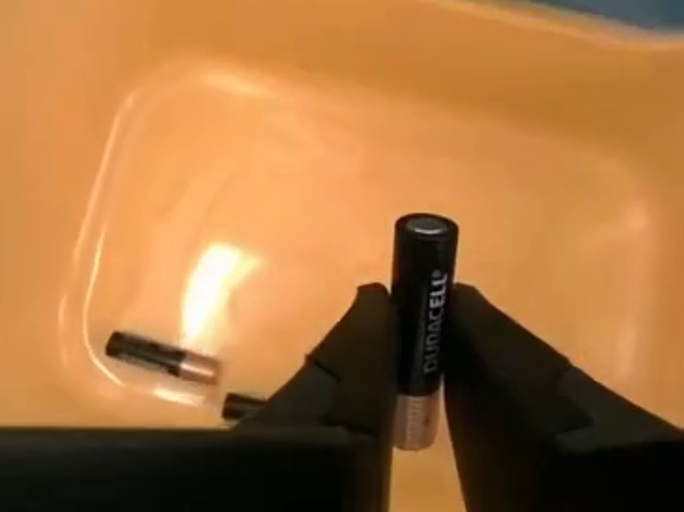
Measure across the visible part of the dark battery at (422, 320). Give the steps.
Physical size ≈ 3.9 cm
Endpoints: (416, 450), (427, 214)
Size in the image = sqrt((427 - 416)^2 + (450 - 214)^2) = 236 px
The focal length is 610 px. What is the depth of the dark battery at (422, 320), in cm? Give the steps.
Distance from the camera = focal length * physical size / size in the image = 610 * 3.9 / 236 = 10.1 cm
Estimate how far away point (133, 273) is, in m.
0.247
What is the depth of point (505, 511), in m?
0.069
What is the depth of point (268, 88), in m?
0.269
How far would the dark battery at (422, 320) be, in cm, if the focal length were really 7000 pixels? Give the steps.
Distance from the camera = focal length * physical size / size in the image = 7000 * 3.9 / 236 = 115.7 cm
